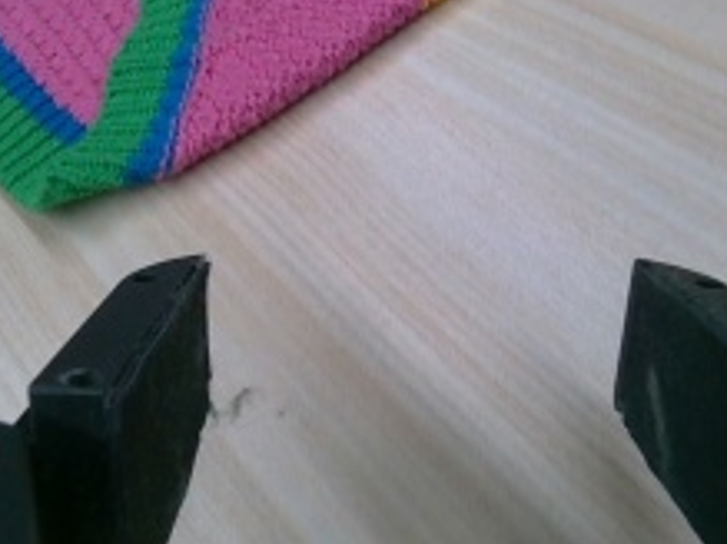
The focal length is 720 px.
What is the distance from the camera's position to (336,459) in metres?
0.13

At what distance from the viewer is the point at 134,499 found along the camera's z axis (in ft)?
0.23

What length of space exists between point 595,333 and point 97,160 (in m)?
0.11

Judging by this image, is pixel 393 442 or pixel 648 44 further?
pixel 648 44

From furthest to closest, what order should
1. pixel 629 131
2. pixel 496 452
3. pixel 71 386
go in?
pixel 629 131 → pixel 496 452 → pixel 71 386

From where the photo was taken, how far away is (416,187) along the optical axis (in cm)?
14.8

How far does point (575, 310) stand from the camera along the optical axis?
0.13m

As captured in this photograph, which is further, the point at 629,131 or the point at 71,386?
the point at 629,131

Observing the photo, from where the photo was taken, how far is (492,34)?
160 millimetres

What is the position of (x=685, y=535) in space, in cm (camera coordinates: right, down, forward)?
(4.9, 4.0, 11.1)

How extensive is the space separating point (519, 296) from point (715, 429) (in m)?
0.06

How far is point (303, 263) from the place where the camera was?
0.477ft

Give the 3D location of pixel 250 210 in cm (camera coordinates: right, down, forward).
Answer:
(-2.4, -1.3, 15.4)

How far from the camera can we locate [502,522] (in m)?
0.12

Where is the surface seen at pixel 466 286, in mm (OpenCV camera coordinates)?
(19, 3, 136)

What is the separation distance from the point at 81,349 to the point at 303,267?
7.5cm

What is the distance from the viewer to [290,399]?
13.4 centimetres

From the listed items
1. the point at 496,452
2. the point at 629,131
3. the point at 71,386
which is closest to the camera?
the point at 71,386

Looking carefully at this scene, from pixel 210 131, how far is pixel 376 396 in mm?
67

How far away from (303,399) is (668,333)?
0.07 meters

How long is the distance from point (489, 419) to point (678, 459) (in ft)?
0.14

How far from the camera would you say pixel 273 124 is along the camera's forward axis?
0.534 feet

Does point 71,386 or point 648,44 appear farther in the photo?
point 648,44
